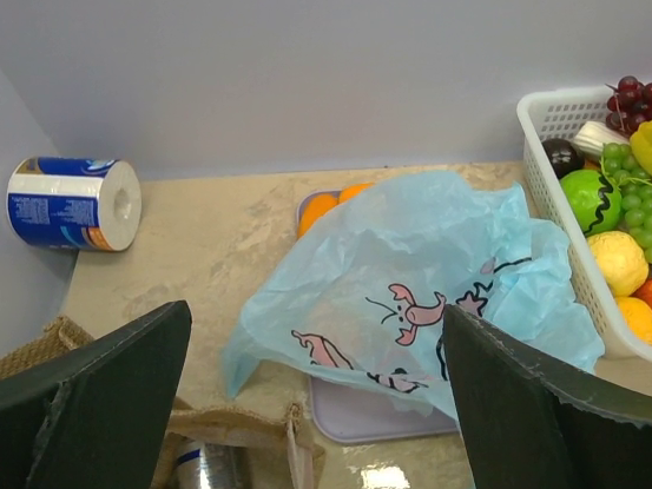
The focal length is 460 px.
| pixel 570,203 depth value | 50.6cm. |
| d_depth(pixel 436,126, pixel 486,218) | 17.2cm. |
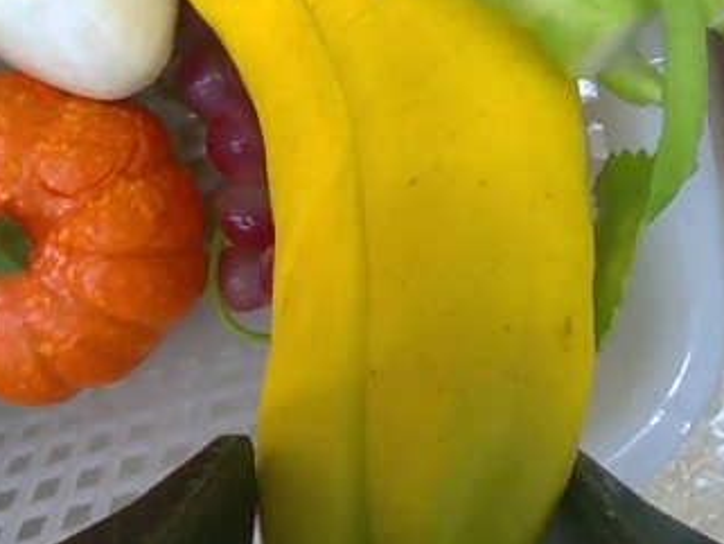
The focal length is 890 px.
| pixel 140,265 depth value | 20.2cm. |
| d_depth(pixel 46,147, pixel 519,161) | 6.6cm. |
